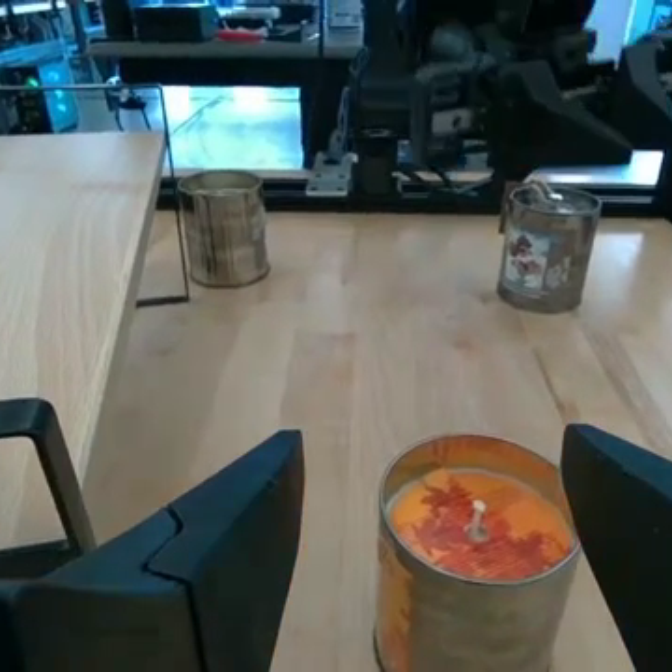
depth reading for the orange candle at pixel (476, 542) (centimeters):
22.9
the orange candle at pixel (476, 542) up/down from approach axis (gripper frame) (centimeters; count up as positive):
-9.5
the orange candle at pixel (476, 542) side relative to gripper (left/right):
right
